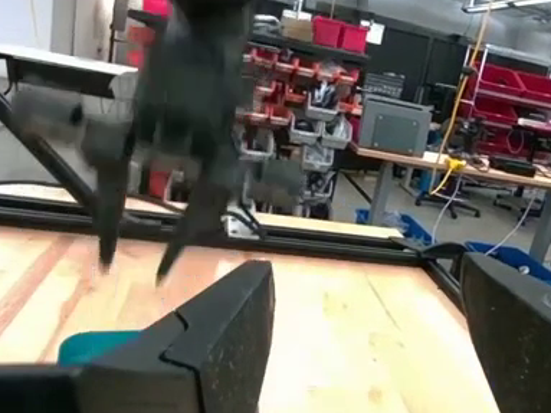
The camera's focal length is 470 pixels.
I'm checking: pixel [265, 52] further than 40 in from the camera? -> yes
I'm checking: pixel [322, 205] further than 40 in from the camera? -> yes
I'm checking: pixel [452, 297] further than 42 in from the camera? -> no
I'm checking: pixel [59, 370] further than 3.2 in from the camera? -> no
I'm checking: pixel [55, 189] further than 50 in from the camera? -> no
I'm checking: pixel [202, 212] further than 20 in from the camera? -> no
